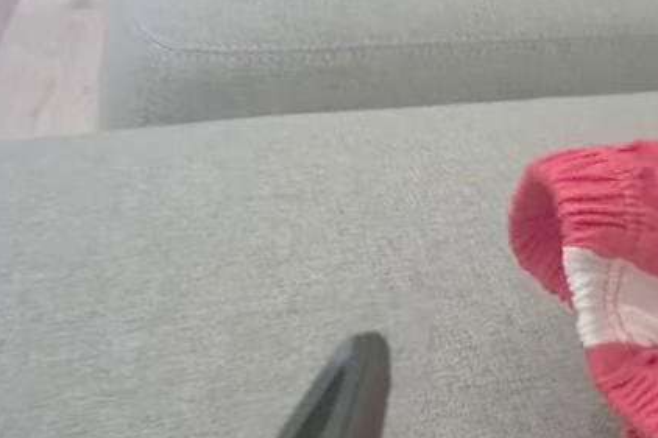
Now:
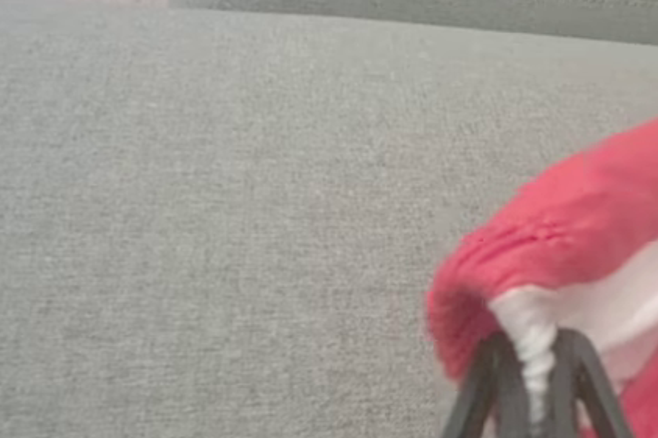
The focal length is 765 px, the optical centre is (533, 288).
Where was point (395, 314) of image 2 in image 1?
out of view
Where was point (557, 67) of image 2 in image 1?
[488, 149]
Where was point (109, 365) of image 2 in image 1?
out of view
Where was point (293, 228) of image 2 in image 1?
[192, 413]
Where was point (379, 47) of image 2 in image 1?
[294, 156]
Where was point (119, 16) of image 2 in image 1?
[11, 163]
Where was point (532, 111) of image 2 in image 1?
[461, 212]
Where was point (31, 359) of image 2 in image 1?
out of view
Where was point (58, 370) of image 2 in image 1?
out of view
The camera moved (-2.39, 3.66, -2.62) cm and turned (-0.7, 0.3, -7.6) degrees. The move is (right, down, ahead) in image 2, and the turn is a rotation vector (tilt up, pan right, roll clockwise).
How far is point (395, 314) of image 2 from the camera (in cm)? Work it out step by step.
In image 1: out of view, so can't triangulate
Depth by eye ~ 21.1 cm
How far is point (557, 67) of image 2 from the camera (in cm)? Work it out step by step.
In image 1: (488, 149)
Lens distortion: small
With the camera's turn undone = (488, 149) rotated by (0.7, -0.3, 7.6) degrees = (503, 134)
Parallax in y = 134 - 67 = 67 px
Pixels from centre = 134 - 288 = -154 px
Depth = (focal length * move down - pixels from centre * move ahead) / parallax = (765 * 3.66 - (-154) * (-2.62)) / 67 = (2799.9 - 403.48) / 67 = 2396.42 / 67 = 35.8 cm
